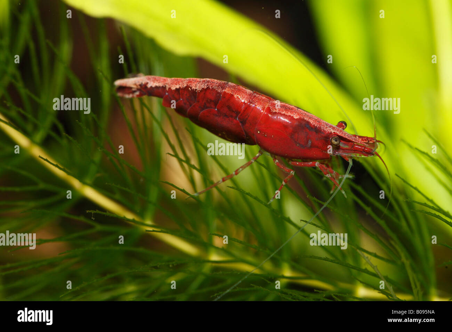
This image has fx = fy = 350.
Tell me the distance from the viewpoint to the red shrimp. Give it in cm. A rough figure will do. 3 centimetres
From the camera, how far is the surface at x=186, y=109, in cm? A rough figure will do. 3 centimetres
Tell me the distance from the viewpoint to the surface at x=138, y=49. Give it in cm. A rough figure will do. 3 centimetres
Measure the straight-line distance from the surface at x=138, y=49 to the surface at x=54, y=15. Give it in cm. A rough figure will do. 1 centimetre
